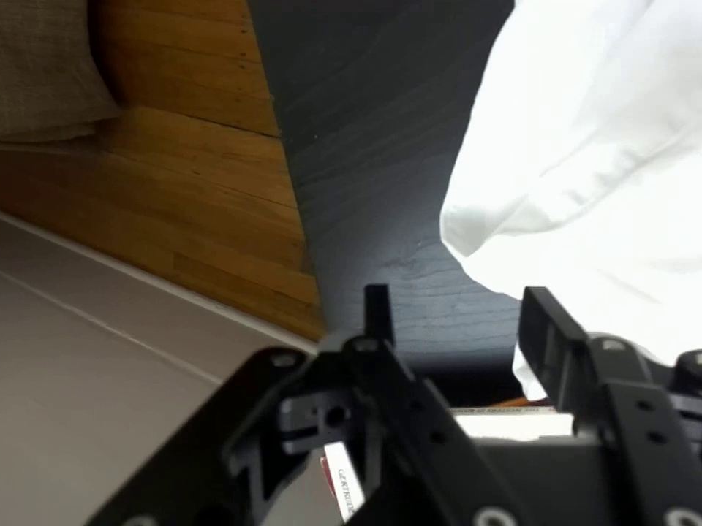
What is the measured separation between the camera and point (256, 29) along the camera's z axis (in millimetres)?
297

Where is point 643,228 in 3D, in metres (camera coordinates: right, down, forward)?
(0.119, -0.014, 0.218)

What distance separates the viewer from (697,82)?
19.0cm

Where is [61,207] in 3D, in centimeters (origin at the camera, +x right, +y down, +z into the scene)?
(-62.1, -11.9, 115.9)

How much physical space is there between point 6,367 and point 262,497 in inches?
31.93

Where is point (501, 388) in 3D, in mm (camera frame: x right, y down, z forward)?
(79, 66, 283)

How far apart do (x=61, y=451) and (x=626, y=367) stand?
0.677m

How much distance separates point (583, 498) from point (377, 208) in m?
0.218

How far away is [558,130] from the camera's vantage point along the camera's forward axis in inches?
8.75

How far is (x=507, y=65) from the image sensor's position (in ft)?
0.732

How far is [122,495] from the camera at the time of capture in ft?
0.268

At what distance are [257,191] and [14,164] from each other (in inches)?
26.62

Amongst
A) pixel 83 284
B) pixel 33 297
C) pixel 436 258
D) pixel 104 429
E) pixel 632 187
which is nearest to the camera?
pixel 632 187

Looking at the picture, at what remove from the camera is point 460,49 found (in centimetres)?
24.6

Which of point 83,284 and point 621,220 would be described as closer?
point 621,220

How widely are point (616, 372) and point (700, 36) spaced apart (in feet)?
0.474

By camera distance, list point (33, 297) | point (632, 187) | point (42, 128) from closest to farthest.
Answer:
1. point (632, 187)
2. point (42, 128)
3. point (33, 297)

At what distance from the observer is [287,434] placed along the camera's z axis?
11.3cm

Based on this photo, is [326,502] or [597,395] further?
[326,502]

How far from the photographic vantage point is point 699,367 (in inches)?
4.51

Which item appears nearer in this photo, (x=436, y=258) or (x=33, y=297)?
(x=436, y=258)

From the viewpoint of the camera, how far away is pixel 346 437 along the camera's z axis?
0.121 meters

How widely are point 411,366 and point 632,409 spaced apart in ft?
0.705
